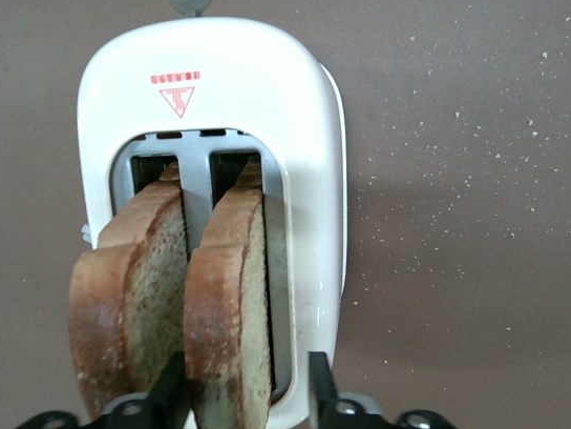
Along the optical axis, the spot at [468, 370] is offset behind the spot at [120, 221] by 20.0 cm.
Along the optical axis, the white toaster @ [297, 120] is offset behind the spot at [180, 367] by 3.8 cm.
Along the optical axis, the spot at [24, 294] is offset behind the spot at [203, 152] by 22.9 cm.
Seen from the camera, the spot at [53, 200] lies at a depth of 39.1 cm.
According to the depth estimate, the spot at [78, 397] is 44.5 cm from the camera.
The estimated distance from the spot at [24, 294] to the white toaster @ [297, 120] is 39.4 cm.
